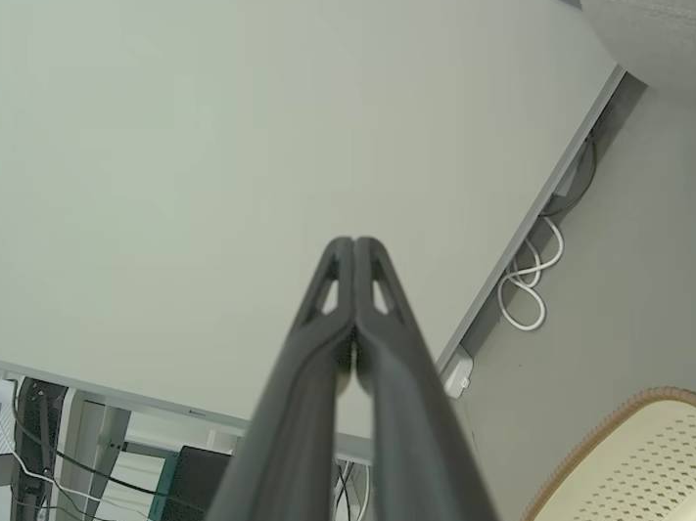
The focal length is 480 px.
Query: Can you measure the spot at (x=333, y=141) to the spot at (x=232, y=37)?
a. 12 inches b. 8 inches
Result: b
Query: Figure out whether the spot at (x=570, y=72) or the spot at (x=595, y=458) is nearer the camera.
a. the spot at (x=595, y=458) b. the spot at (x=570, y=72)
Result: a
Query: How far is it from the spot at (x=627, y=182) over to the spot at (x=100, y=439)?
a. 15 inches b. 50 inches c. 27 inches d. 92 inches
Result: b
Query: Tell me how far into the scene the spot at (x=232, y=37) sits, measured from the camera.
a. 25 inches b. 16 inches
Result: a
